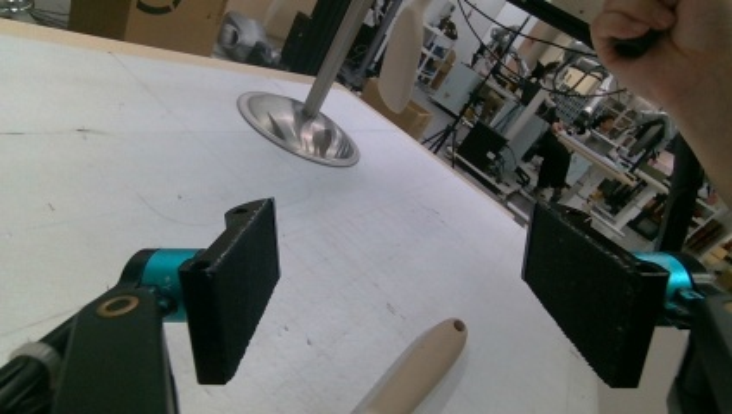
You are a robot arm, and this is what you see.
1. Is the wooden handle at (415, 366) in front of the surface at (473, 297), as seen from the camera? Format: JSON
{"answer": true}
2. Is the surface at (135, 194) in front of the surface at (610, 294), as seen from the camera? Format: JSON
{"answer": false}
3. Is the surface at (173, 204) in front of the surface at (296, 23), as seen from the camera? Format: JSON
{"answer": true}
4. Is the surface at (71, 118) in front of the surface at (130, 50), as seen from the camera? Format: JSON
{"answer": true}
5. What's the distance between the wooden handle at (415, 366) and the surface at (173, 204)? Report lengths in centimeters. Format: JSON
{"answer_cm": 17.2}
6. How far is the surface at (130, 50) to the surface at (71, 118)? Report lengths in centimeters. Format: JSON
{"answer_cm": 15.7}
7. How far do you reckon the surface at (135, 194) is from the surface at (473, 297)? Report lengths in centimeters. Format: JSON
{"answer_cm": 26.8}
